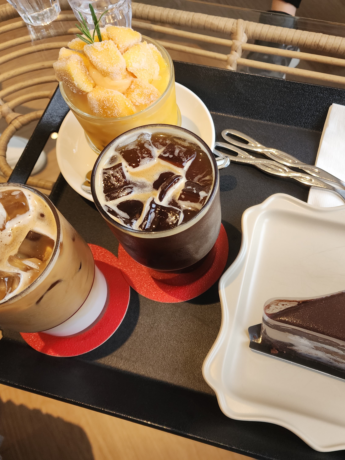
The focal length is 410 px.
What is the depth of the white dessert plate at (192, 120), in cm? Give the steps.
Edge pixels: (59, 168), (205, 104)
Actual span ≈ 15.5 cm
Span in the image = √((205 − 59)² + (168 − 104)²) = 159 px
Depth = focal length × actual span / span in the image = 410 × 15.5 / 159 = 40.0 cm
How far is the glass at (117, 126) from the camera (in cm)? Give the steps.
Edge pixels: (71, 111), (171, 58)
Actual span ≈ 10.3 cm
Span in the image = √((171 − 71)² + (111 − 58)²) = 113 px
Depth = focal length × actual span / span in the image = 410 × 10.3 / 113 = 37.4 cm
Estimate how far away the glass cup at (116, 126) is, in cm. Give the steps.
Edge pixels: (72, 112), (171, 58)
Actual span ≈ 10.3 cm
Span in the image = √((171 − 72)² + (112 − 58)²) = 113 px
Depth = focal length × actual span / span in the image = 410 × 10.3 / 113 = 37.4 cm
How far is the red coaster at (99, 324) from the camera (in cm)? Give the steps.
Edge pixels: (115, 255), (40, 352)
Actual span ≈ 10.4 cm
Span in the image = √((115 − 40)² + (352 − 255)²) = 123 px
Depth = focal length × actual span / span in the image = 410 × 10.4 / 123 = 34.7 cm
